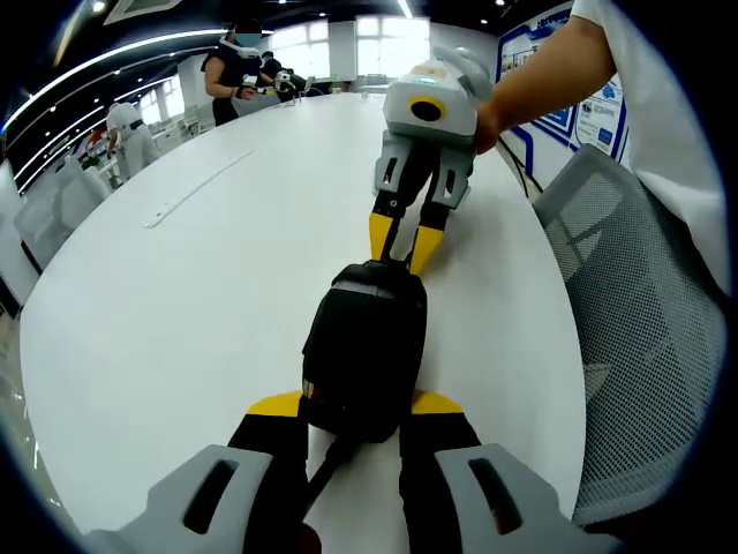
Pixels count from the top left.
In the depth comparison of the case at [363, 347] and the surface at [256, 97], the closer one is the case at [363, 347].
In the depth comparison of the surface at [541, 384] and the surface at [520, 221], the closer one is the surface at [541, 384].
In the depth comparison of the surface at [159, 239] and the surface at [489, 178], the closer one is the surface at [159, 239].
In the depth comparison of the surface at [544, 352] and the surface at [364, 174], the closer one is the surface at [544, 352].
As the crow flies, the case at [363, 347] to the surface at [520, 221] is 0.318 m.
